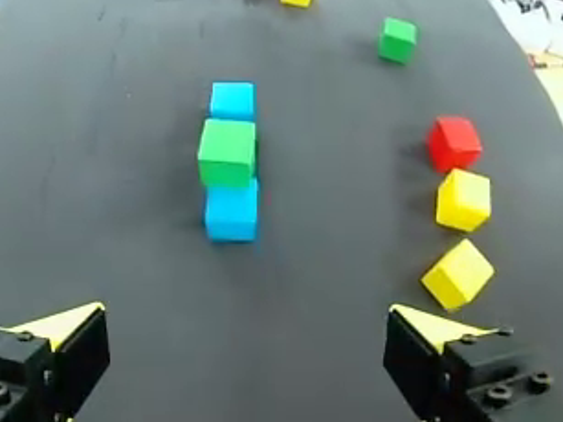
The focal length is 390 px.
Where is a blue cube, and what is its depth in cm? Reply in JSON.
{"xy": [233, 206], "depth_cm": 22.8}
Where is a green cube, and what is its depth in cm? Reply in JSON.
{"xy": [230, 142], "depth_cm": 21.8}
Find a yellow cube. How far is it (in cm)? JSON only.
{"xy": [461, 272], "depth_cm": 20.4}
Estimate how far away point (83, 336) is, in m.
0.085
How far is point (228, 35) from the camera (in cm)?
36.3
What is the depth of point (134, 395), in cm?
19.4
